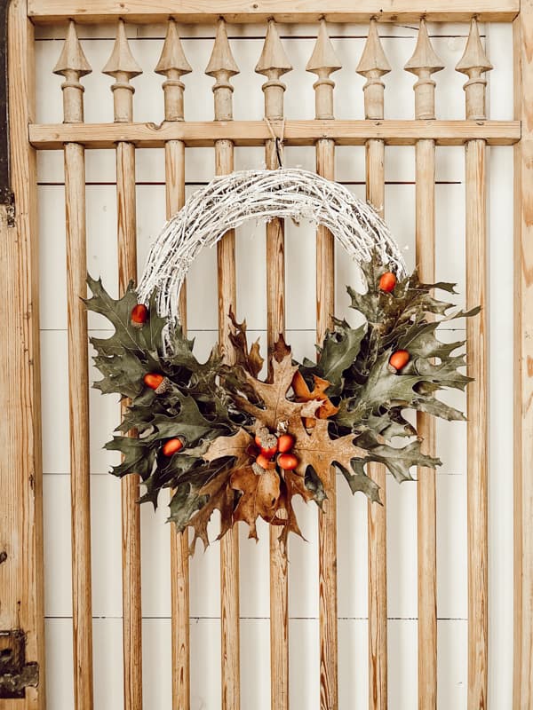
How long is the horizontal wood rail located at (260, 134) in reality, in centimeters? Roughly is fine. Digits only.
58
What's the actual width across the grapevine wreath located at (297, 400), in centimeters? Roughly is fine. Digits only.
43
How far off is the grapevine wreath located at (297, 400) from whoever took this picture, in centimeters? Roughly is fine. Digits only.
113
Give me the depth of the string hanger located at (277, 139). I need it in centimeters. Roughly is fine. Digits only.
119
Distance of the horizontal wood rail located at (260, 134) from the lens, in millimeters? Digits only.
1185
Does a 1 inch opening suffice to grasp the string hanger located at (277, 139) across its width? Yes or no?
yes
